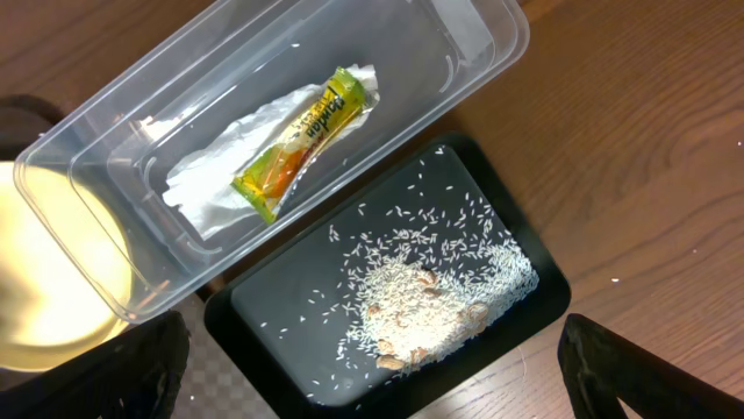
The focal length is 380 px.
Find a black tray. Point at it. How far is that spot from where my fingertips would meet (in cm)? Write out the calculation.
Where the fingertips would meet: at (367, 346), depth: about 9.5 cm
Black tray: at (285, 362), depth: about 36.0 cm
Ahead = object depth - fingertip depth = 36.0 - 9.5 = 26.5 cm
Right of the fingertips: about -8.0 cm
Down from the fingertips: about 11.3 cm
Straight-line distance = sqrt(ahead^2 + right^2 + down^2) = sqrt(26.5^2 + (-8.0)^2 + 11.3^2) = 29.9 cm
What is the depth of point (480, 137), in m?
0.34
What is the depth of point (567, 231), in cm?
35.0
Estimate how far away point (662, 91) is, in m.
0.34
